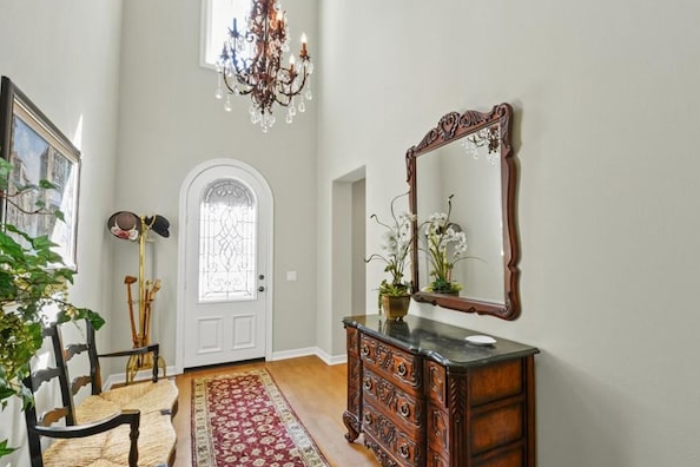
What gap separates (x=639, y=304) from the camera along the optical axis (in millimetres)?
1459

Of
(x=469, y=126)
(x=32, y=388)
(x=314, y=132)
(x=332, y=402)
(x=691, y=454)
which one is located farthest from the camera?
(x=314, y=132)

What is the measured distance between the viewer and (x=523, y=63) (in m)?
1.99

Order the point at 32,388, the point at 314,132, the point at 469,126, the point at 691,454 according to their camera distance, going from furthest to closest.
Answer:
1. the point at 314,132
2. the point at 469,126
3. the point at 32,388
4. the point at 691,454

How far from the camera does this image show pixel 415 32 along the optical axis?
2.90 meters

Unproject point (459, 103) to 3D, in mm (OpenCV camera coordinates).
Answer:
(762, -909, 2419)

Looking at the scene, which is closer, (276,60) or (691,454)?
(691,454)

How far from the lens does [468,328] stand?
2.24 m

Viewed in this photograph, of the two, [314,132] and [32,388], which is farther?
[314,132]

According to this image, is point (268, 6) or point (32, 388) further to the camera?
point (268, 6)

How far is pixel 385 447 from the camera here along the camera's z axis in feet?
6.83

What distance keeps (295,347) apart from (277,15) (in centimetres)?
374

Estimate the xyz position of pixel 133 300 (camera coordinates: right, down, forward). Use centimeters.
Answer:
(-243, 75, 379)

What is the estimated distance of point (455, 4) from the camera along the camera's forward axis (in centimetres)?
249

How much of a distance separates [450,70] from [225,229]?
10.3 feet

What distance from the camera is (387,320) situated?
2.52 m

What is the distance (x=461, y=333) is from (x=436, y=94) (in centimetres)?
175

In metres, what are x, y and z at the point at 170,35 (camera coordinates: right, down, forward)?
(-2.22, -2.43, 4.25)

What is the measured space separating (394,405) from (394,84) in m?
2.66

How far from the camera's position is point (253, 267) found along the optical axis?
14.6 ft

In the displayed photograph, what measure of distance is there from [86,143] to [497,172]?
3194mm

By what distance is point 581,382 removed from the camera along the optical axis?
1649 mm

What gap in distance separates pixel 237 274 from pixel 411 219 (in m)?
2.58
